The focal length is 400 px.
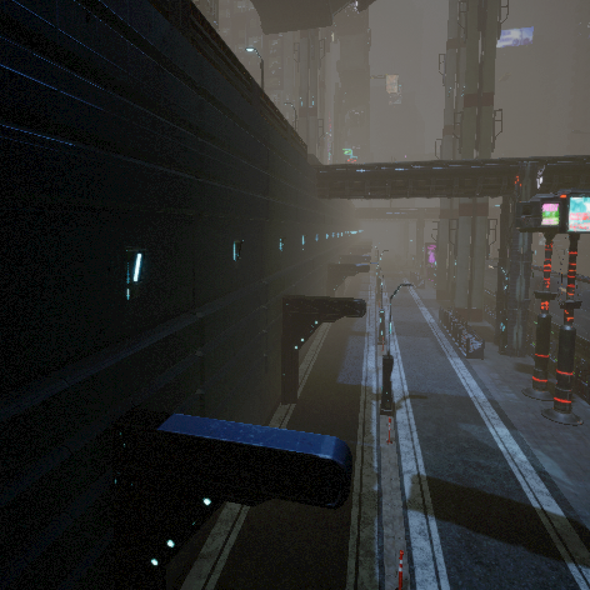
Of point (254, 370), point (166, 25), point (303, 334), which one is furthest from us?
point (303, 334)

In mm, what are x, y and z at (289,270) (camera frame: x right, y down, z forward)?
(-355, -1256, 19577)

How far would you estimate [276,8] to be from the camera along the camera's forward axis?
31.2 metres

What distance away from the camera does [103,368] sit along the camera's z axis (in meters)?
5.89

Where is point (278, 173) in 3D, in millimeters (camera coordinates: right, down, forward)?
(-743, -5045, 16058)

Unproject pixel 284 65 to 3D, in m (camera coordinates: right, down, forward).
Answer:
(-1.90, -38.36, 63.74)

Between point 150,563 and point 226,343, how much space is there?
543 cm

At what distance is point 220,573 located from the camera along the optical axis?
32.0ft

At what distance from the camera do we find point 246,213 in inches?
483

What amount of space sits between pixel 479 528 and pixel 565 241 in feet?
278

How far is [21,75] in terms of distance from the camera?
4023 mm

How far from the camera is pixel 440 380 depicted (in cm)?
2241

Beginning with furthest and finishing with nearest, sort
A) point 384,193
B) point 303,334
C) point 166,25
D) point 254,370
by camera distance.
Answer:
point 384,193 > point 303,334 > point 254,370 > point 166,25

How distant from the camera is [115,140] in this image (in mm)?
5717

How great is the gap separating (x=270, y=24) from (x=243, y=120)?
2813 cm

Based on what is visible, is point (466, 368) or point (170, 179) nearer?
point (170, 179)

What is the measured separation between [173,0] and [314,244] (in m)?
21.3

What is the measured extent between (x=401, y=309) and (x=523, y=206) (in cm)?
2224

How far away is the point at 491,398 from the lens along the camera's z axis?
2042 cm

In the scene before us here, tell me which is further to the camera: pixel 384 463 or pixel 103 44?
pixel 384 463

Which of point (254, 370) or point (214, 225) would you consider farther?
point (254, 370)

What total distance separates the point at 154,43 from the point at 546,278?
1991cm

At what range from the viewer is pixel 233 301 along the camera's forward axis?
11.5 m
